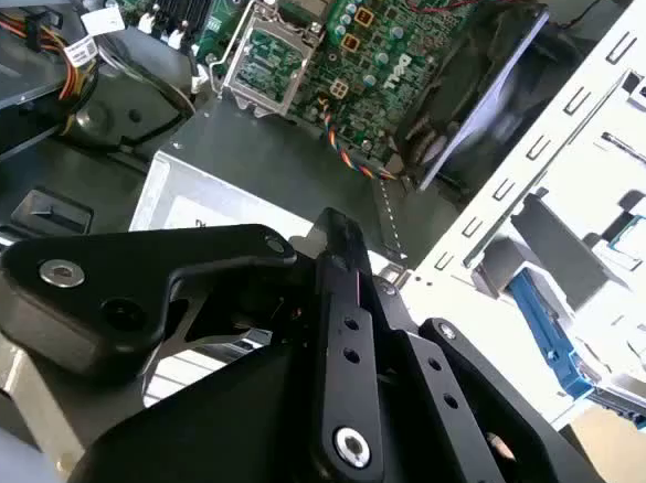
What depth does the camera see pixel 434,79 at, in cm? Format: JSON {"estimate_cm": 27.0}
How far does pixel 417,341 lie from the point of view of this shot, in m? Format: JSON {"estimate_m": 0.099}
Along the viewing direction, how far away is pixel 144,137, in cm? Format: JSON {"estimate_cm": 35.6}
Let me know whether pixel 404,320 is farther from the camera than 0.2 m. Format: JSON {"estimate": false}
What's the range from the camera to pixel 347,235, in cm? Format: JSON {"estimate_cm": 14.2}
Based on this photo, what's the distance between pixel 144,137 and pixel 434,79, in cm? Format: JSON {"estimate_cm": 23.2}
